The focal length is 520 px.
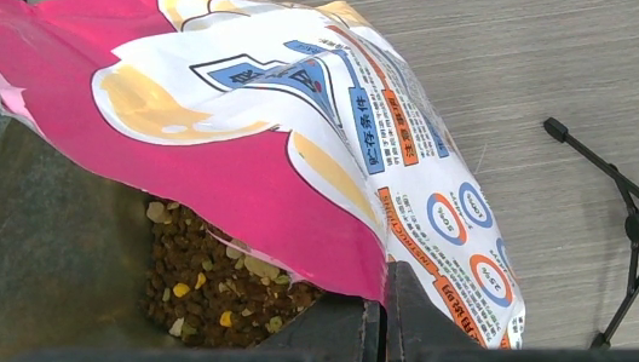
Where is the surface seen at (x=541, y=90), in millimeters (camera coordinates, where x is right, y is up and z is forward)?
(188, 77, 424)

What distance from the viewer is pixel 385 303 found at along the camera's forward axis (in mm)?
108

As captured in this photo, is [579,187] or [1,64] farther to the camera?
[579,187]

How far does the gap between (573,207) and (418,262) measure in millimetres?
316

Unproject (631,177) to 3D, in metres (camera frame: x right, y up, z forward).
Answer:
(0.259, 0.004, 0.403)

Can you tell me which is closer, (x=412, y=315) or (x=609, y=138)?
(x=412, y=315)

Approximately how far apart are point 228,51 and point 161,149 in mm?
44

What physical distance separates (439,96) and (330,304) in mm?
357

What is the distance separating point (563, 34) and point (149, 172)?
0.419m

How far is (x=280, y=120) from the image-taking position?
0.414 feet

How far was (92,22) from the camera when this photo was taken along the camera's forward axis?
0.479 feet

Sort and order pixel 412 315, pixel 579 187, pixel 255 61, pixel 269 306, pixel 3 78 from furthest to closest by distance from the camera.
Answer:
pixel 579 187
pixel 269 306
pixel 255 61
pixel 3 78
pixel 412 315

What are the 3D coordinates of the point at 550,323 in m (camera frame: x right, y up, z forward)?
(0.186, -0.115, 0.394)

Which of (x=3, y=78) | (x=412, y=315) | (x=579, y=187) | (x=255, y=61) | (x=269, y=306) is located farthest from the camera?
(x=579, y=187)

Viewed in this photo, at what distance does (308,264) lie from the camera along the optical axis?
10.4 centimetres

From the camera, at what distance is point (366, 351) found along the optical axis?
82 mm

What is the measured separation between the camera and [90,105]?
12.1cm

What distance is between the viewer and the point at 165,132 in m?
0.119

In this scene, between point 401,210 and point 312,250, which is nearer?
point 312,250

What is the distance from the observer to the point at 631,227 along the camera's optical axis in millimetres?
347

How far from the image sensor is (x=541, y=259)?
0.403m

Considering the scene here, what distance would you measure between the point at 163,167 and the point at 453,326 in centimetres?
6.6

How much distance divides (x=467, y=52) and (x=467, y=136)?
7.3 centimetres
